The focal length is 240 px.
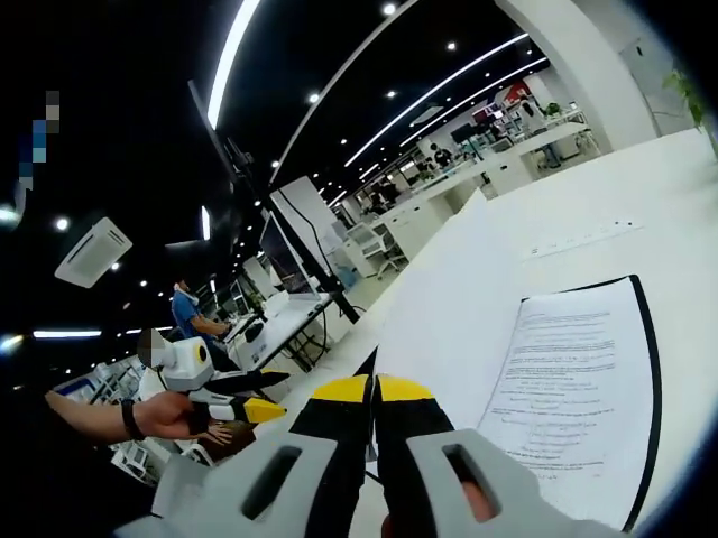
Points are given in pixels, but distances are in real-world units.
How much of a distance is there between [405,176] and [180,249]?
4798mm

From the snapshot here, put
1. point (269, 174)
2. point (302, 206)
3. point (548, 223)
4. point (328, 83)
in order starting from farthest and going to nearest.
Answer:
point (302, 206)
point (269, 174)
point (328, 83)
point (548, 223)

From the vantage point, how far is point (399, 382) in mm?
100

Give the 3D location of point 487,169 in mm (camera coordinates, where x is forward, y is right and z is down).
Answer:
(1938, 1163, -1019)

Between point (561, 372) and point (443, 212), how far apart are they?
2752 mm

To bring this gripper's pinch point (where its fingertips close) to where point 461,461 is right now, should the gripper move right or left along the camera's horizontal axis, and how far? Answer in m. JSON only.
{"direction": "right", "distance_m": 0.022}

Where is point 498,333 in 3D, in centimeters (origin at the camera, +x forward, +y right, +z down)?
(29.1, 18.4, 8.3)

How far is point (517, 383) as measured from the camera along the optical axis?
0.656ft

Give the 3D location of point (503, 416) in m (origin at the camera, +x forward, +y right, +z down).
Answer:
(0.178, 0.136, 0.143)

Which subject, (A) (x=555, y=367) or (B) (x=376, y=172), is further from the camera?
(B) (x=376, y=172)

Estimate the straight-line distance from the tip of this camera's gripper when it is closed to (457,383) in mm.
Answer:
194

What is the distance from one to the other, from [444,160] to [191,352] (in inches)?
229.12

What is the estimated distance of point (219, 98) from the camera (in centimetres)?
123.0

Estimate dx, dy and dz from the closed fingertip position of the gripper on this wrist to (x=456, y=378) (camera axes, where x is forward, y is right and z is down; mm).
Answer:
(151, 112, 75)

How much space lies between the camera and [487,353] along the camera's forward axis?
0.275m

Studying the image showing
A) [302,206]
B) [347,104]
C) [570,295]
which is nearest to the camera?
[570,295]

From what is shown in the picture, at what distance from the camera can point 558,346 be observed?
19.6 centimetres

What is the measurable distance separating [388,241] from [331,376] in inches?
116.06

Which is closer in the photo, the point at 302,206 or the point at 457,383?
the point at 457,383

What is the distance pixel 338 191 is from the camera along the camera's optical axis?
5.011m

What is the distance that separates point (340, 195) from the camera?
16.557ft

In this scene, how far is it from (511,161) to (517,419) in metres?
2.276

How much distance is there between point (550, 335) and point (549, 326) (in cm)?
1.7

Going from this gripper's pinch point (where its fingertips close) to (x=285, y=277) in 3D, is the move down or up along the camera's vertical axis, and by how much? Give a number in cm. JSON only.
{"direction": "up", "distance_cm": 5.2}

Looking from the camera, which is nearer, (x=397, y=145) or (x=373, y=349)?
(x=373, y=349)

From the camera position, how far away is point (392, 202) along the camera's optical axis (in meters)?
4.728

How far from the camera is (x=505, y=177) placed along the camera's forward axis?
183.2 centimetres
